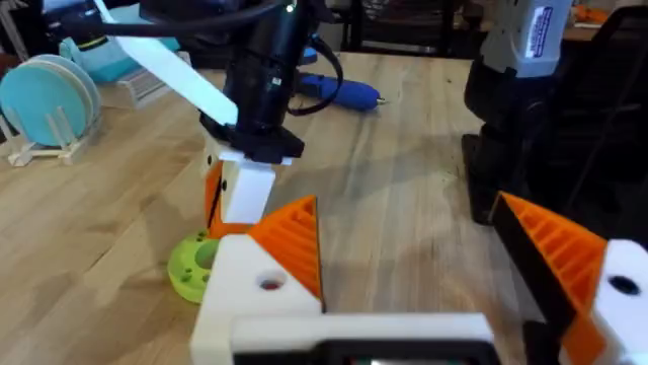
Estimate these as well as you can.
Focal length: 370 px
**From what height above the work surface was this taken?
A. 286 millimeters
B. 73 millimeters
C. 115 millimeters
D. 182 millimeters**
A

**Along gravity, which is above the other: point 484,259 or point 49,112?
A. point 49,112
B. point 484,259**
A

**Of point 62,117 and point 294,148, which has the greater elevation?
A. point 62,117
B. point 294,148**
B

